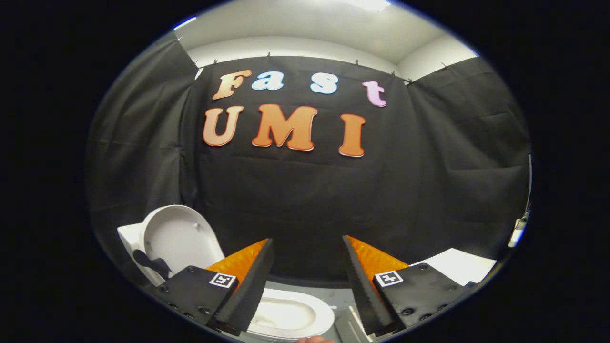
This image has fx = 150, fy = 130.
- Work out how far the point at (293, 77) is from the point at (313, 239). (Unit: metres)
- ~1.416 m
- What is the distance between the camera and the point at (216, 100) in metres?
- ~1.018 m
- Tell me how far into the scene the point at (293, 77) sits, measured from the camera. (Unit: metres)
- ~1.004 m
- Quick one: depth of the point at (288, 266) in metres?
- ~0.964 m
